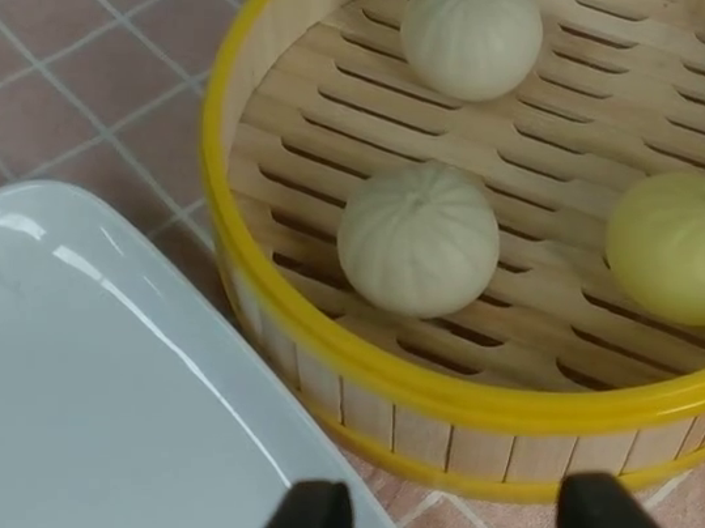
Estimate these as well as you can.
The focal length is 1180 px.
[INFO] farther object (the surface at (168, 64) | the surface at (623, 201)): The surface at (168, 64).
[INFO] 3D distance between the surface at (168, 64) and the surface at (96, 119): 1.6 inches.
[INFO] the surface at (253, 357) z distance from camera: 15.6 inches.
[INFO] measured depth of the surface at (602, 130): 17.3 inches.
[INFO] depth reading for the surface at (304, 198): 16.6 inches.
